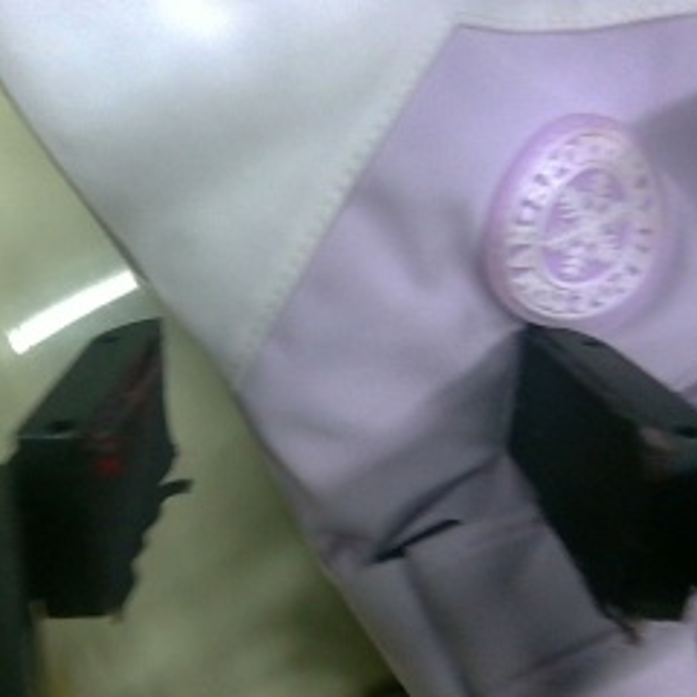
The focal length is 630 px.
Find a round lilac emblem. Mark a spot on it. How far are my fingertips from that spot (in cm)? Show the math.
Where the fingertips would meet: at (338, 390), depth: about 11.4 cm
Round lilac emblem: at (576, 216), depth: about 7.9 cm
Ahead = object depth - fingertip depth = 7.9 - 11.4 = -3.5 cm
Right of the fingertips: about 2.7 cm
Down from the fingertips: about -2.4 cm
Total distance = sqrt(ahead^2 + right^2 + down^2) = sqrt((-3.5)^2 + 2.7^2 + (-2.4)^2) = 5.0 cm
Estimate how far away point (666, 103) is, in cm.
8.3
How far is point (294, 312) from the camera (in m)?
0.079
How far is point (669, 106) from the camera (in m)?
0.083
